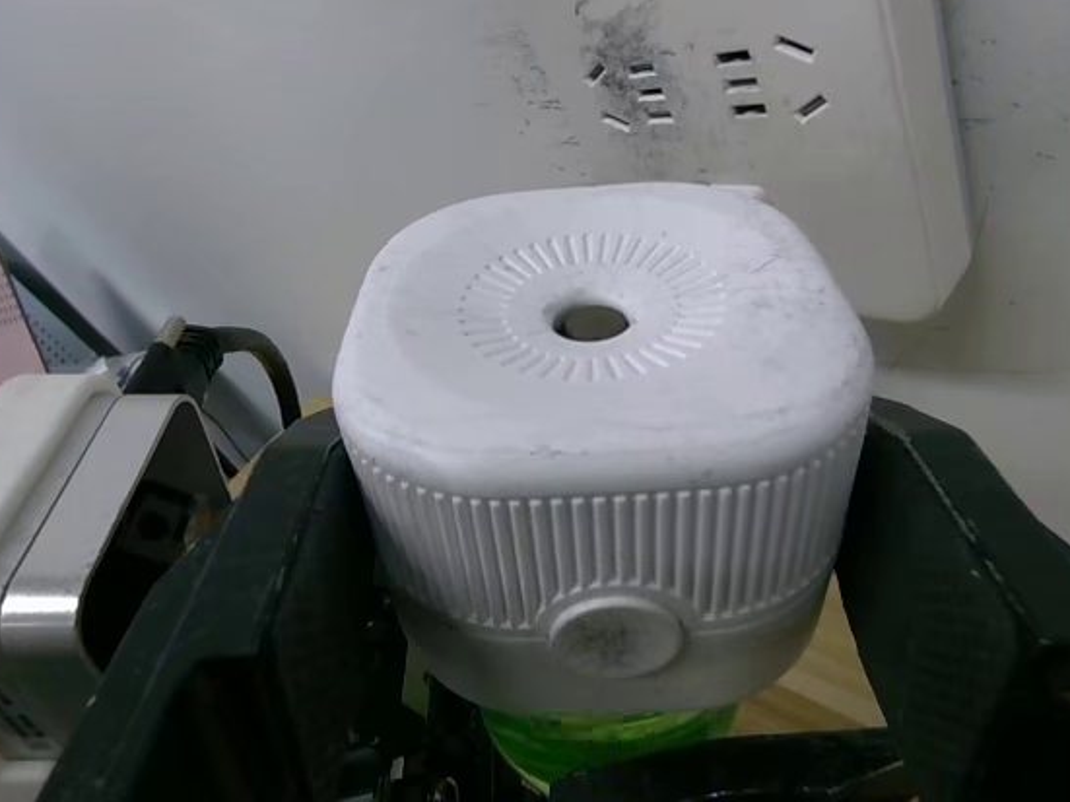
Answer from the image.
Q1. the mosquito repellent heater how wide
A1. 5 cm

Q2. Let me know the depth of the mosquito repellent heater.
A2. 7 cm

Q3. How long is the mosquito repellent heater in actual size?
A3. 7 cm

